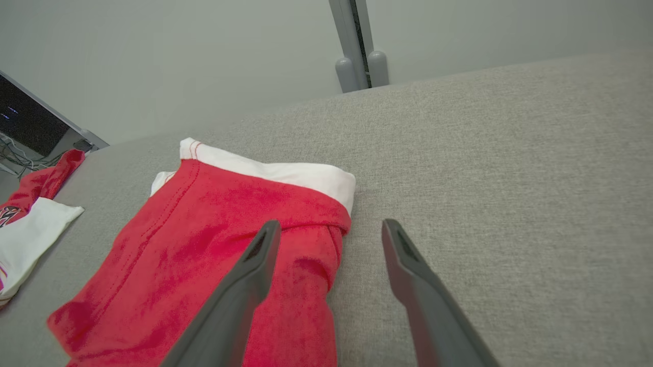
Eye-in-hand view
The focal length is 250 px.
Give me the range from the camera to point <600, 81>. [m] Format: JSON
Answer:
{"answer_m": 0.194}
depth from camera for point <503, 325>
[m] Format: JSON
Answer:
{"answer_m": 0.115}
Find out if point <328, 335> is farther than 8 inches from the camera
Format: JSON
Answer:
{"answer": false}
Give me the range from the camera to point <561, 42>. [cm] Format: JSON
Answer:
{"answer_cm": 46.0}
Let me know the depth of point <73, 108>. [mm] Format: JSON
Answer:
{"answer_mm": 795}
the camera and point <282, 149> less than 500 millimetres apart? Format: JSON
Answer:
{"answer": true}
